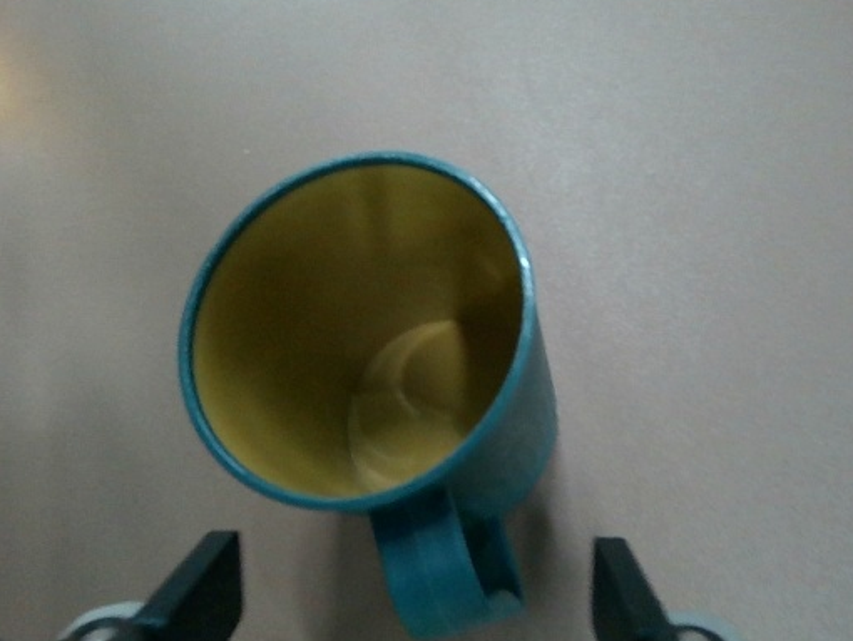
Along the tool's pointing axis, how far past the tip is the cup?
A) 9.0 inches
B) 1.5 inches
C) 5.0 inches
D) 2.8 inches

D

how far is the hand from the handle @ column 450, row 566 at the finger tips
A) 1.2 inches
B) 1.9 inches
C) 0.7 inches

B

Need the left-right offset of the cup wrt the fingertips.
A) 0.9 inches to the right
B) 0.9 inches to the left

B

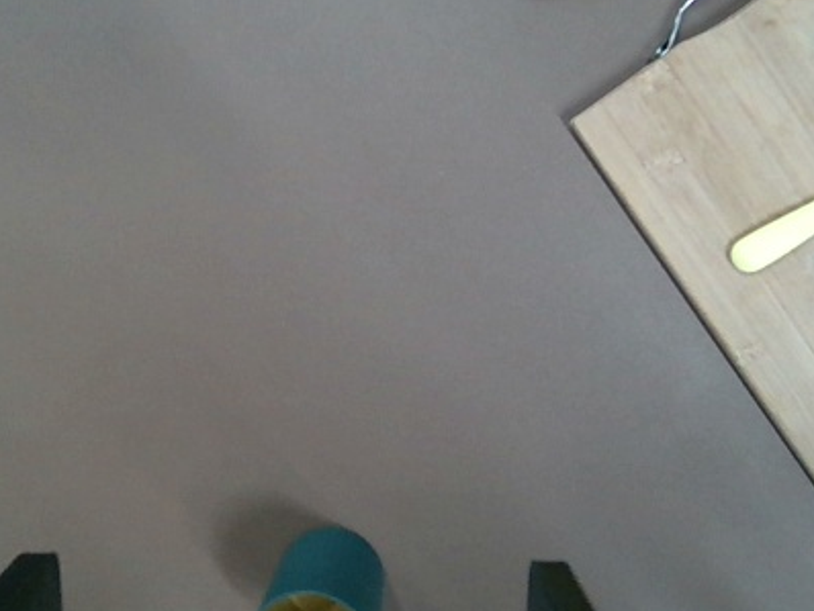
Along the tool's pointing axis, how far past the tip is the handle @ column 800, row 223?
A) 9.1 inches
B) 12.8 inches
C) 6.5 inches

B

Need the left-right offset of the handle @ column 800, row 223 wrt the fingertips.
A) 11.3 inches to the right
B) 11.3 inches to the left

A

